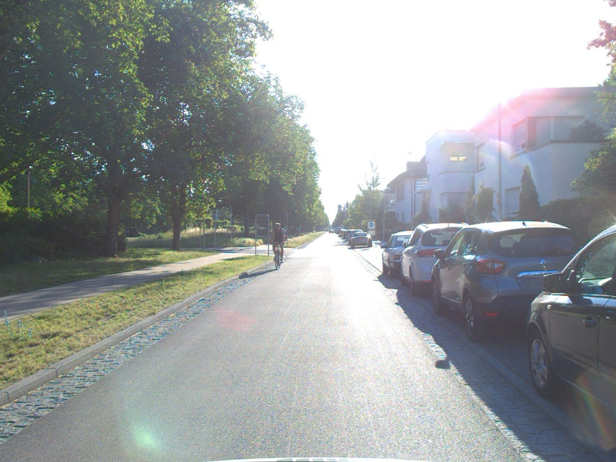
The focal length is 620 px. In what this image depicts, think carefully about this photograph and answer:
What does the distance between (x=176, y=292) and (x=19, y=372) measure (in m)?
7.57

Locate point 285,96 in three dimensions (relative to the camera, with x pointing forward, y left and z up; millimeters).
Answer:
(32317, 1203, 6683)

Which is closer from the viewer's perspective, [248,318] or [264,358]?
[264,358]

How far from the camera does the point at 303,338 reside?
335 inches

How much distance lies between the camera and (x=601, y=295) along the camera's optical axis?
463 centimetres

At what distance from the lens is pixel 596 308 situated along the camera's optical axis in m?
4.62

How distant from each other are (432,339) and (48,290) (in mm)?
8690

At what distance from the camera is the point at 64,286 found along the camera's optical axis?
14384 mm

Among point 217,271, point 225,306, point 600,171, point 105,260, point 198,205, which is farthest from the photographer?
point 198,205

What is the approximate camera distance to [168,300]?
41.2 feet

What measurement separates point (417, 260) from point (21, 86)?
15.2 m

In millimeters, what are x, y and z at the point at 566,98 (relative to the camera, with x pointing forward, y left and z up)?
(30042, -12353, 6056)

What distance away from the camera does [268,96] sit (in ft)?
113

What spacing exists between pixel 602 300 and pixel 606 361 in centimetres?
42

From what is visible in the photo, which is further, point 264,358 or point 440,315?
point 440,315

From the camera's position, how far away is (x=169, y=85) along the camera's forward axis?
914 inches

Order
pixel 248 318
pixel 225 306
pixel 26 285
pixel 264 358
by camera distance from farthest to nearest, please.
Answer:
1. pixel 26 285
2. pixel 225 306
3. pixel 248 318
4. pixel 264 358

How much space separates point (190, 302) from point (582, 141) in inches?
809

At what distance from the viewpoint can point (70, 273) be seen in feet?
56.3

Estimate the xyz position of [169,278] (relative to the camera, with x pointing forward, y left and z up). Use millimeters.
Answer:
(17223, 3868, -1250)

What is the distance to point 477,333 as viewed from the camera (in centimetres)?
848

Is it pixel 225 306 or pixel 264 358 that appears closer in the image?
pixel 264 358

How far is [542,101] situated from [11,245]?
24079 millimetres
